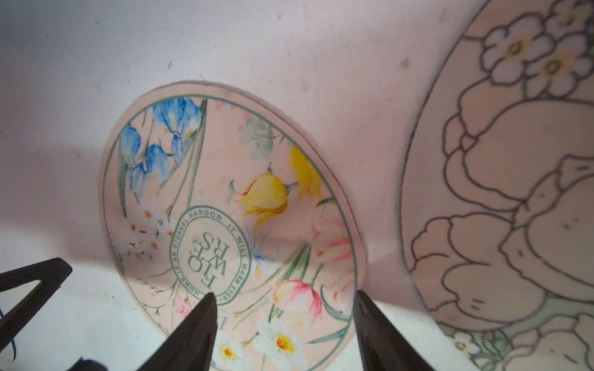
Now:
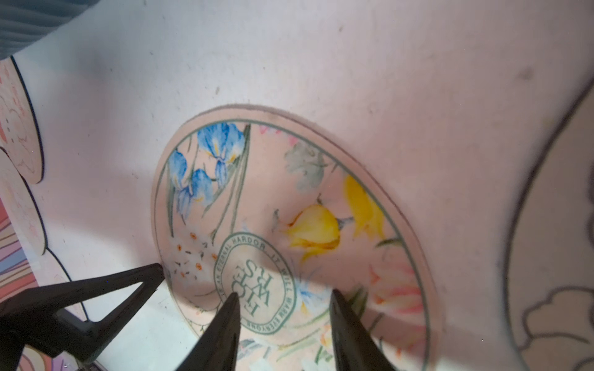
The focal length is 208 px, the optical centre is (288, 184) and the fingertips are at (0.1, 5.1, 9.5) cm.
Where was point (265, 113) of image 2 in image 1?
[221, 90]
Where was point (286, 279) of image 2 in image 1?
[241, 246]
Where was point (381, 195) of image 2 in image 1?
[319, 161]
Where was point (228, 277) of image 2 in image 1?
[185, 252]
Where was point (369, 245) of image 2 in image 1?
[311, 205]
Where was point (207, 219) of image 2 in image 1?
[163, 196]
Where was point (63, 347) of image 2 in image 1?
out of view
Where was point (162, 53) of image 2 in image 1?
[109, 23]
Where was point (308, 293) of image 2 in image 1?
[261, 256]
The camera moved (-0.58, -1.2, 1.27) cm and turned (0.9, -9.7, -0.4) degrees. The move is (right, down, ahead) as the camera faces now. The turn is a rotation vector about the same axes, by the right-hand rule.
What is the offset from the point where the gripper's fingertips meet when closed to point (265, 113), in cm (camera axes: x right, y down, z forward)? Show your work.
In image 1: (221, 90)
Lens distortion: small, but non-square pixels can throw off triangulation
Depth by eye ≈ 9.3 cm
Right of the camera ≈ -1.0 cm
Down from the camera ≈ -3.0 cm
From the fingertips = (right, down, depth) − fingertips = (-1.0, -3.0, 9.3) − (0.1, 5.1, 9.5) = (-1.1, -8.1, -0.2) cm
Between the fingers? no
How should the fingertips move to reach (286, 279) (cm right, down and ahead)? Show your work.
In image 1: (241, 246)
Lens distortion: small
Without the rotation = (241, 246) rotated by (-0.9, 9.7, 0.4) degrees = (276, 248)
Shift in y = 248 − 279 = -31 px
Pixels from centre = 248 − 184 = 64 px
Depth = (focal length × move down − pixels from centre × move ahead) / shift = (208 × (-1.2) − 64 × 1.27) / (-31) = (-249.6 − 81.28) / (-31) = -330.88 / (-31) = 10.7 cm
Right of the camera ≈ -0.1 cm
Down from the camera ≈ 4.5 cm
From the fingertips = (right, down, depth) − fingertips = (-0.1, 4.5, 10.7) − (0.1, 5.1, 9.5) = (-0.2, -0.6, 1.2) cm
Between the fingers? maybe
